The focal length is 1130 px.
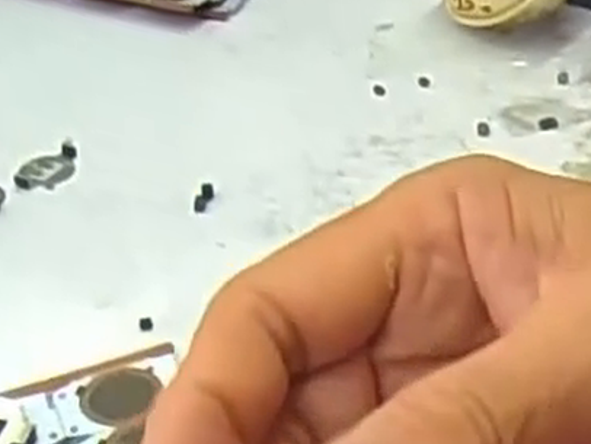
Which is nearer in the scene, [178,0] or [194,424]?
[194,424]

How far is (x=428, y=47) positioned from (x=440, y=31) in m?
0.017

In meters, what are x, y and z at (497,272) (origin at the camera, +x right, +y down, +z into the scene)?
(0.036, 0.009, 0.201)

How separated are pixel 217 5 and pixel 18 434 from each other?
22.6cm

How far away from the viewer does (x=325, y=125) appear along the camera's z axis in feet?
1.190

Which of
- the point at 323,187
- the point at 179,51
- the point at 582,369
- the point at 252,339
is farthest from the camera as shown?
the point at 179,51

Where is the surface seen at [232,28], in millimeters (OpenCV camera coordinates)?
(-24, -73, 423)

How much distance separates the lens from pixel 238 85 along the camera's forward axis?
38.4cm

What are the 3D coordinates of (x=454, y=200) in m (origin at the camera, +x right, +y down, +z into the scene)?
(0.029, -0.004, 0.206)

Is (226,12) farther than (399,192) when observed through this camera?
Yes

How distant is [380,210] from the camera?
210 millimetres

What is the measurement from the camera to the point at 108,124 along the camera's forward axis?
361 mm

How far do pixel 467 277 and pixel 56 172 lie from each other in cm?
17.4

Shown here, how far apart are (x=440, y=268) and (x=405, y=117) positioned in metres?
0.169

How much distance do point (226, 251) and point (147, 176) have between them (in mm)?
42

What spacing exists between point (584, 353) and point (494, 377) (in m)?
0.014

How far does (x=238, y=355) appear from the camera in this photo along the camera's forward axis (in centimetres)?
19.6

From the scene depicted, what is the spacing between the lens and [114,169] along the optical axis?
341 mm

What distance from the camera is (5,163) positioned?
0.345 m

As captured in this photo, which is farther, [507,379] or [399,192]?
[399,192]

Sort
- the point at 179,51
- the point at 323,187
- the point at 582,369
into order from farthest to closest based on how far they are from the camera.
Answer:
the point at 179,51, the point at 323,187, the point at 582,369

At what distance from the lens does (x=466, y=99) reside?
37.9 centimetres

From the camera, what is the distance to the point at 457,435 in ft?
0.558
